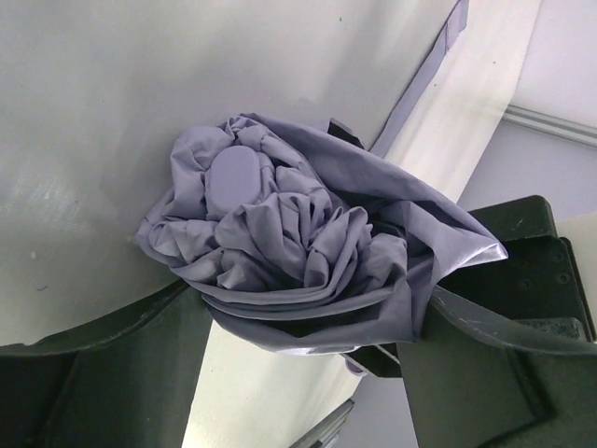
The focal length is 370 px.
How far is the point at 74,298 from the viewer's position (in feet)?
0.316

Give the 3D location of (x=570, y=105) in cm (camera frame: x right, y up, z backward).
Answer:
(51.8, 21.7, -68.7)

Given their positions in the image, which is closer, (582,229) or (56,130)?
(56,130)

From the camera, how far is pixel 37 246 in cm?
8.3

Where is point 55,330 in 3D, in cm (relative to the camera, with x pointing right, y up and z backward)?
(-6.5, -3.0, -9.5)

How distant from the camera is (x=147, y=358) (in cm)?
8.8

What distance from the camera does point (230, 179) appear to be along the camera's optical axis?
3.88 inches

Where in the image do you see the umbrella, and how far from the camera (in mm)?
(281, 246), 93 mm

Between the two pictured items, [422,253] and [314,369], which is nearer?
[422,253]

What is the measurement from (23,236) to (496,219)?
186mm

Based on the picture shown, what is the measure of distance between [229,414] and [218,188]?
0.624 ft

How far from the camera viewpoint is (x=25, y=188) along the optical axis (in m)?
0.075

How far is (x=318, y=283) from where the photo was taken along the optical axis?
95mm

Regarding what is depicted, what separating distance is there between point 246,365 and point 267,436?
160 millimetres

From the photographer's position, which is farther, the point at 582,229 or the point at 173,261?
the point at 582,229

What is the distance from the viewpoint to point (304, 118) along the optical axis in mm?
150

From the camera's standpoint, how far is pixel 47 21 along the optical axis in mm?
65
